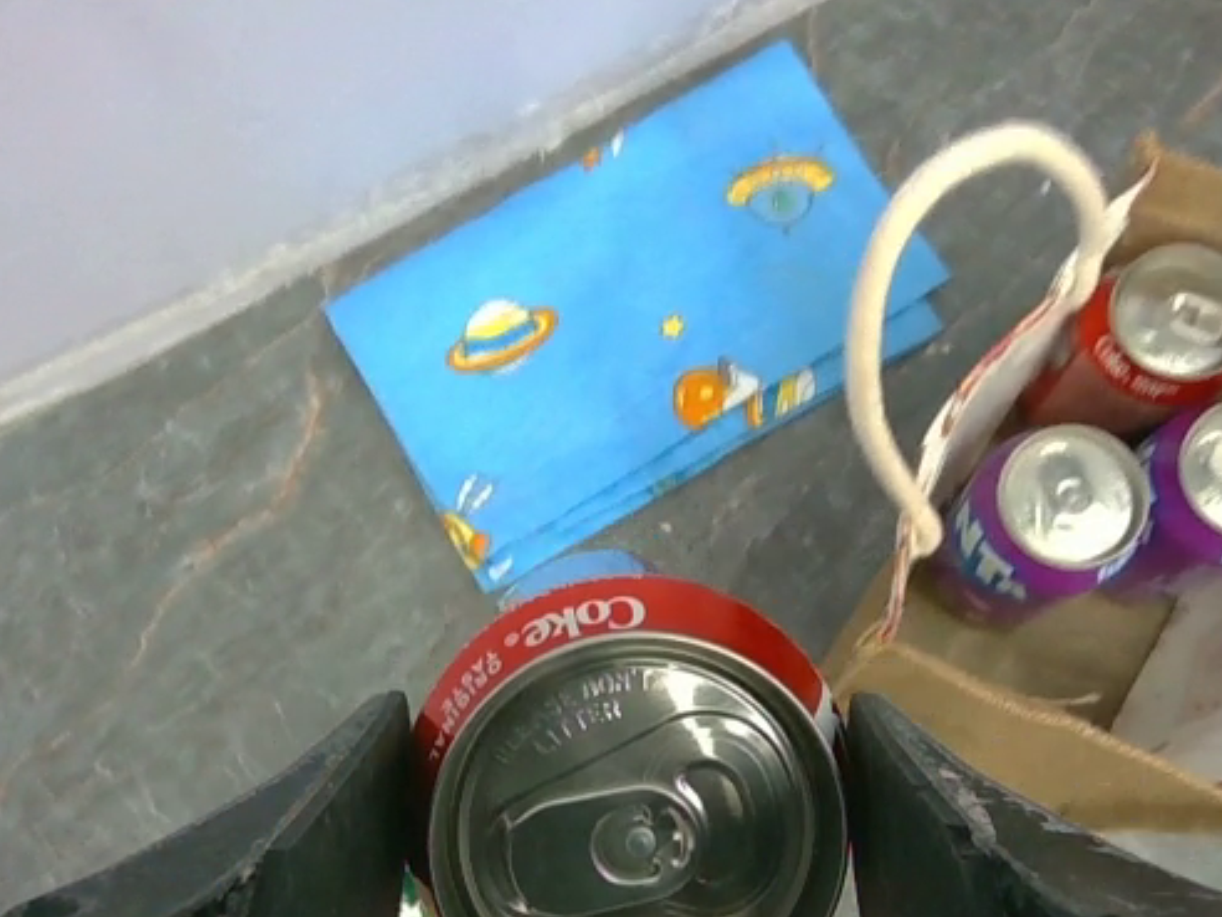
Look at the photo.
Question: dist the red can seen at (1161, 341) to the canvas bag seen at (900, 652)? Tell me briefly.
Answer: Approximately 16.8 cm.

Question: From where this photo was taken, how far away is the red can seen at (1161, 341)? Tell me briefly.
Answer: Around 36.7 cm.

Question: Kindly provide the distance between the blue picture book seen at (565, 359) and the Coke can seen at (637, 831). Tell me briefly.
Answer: They're about 40.0 cm apart.

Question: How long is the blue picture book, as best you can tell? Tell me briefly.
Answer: I make the blue picture book about 28.3 cm.

